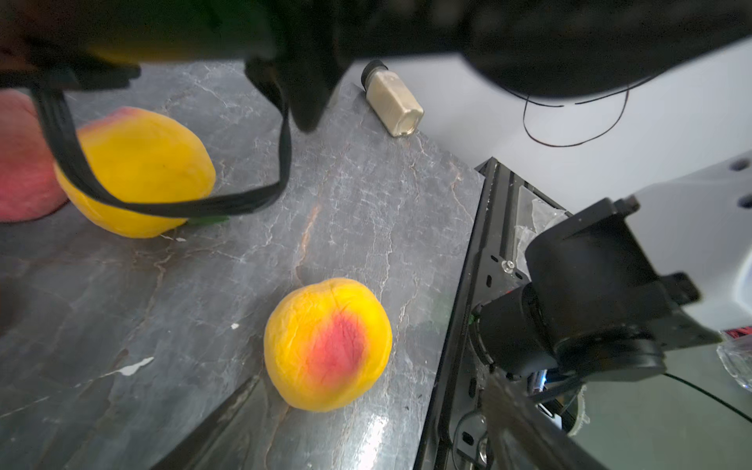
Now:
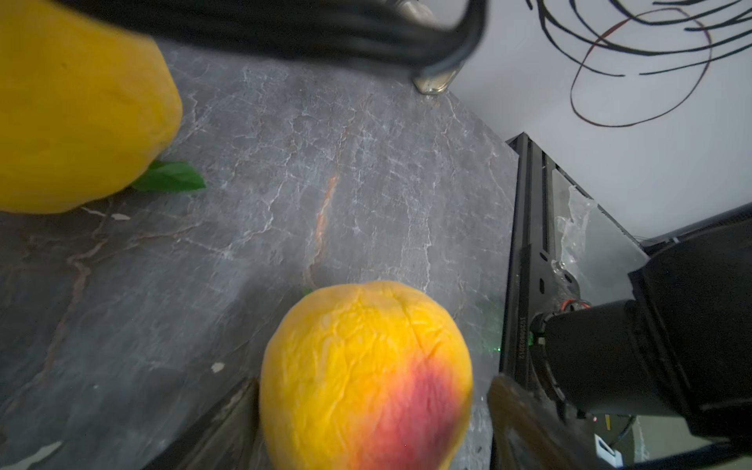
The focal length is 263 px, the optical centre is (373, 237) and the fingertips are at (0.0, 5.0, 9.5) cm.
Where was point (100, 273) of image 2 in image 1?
[170, 271]
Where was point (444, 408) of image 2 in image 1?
[354, 335]
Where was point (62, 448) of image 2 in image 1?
[154, 360]
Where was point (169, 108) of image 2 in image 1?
[208, 176]
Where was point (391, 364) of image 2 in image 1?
[319, 317]
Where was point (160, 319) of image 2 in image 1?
[202, 297]
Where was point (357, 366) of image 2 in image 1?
[302, 320]
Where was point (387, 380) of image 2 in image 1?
[317, 324]
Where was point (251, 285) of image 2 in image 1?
[256, 278]
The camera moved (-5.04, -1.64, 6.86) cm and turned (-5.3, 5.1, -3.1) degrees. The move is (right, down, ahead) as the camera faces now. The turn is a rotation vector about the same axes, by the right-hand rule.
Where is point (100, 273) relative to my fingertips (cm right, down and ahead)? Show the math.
In image 1: (170, 271)
Lens distortion: small
With the camera's turn undone = (170, 271) rotated by (5.3, -5.1, 3.1) degrees = (130, 236)
Disparity in y = 236 - 273 = -37 px
Pixels from centre = 236 - 237 = -1 px
Depth = (focal length · move down - pixels from centre · move ahead) / disparity = (263 · (-1.64) - (-1) · 6.86) / (-37) = (-431.32 - (-6.86)) / (-37) = -424.46 / (-37) = 11.5 cm
Right of the camera = (x - centre x) · depth / focal length = (100 - 373) · 11.5 / 263 = -11.9 cm
Down from the camera = (y - centre y) · depth / focal length = (273 - 237) · 11.5 / 263 = 1.6 cm
From the fingertips = (right, down, depth) - fingertips = (-11.9, 1.6, 11.5) - (0.0, 5.0, 9.5) = (-11.9, -3.4, 2.0) cm
Between the fingers? no
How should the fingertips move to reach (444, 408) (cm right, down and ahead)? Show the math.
In image 1: (354, 335)
Lens distortion: small
With the camera's turn undone = (354, 335) rotated by (5.3, -5.1, 3.1) degrees = (327, 307)
Disparity in x = 327 - 444 = -117 px
Pixels from centre = 327 - 373 = -46 px
Depth = (focal length · move right - pixels from centre · move ahead) / disparity = (263 · (-5.04) - (-46) · 6.86) / (-117) = (-1325.52 - (-315.56)) / (-117) = -1009.96 / (-117) = 8.6 cm
Right of the camera ≈ 2.3 cm
Down from the camera ≈ 5.2 cm
From the fingertips = (right, down, depth) - fingertips = (2.3, 5.2, 8.6) - (0.0, 5.0, 9.5) = (2.3, 0.2, -0.9) cm
Between the fingers? maybe
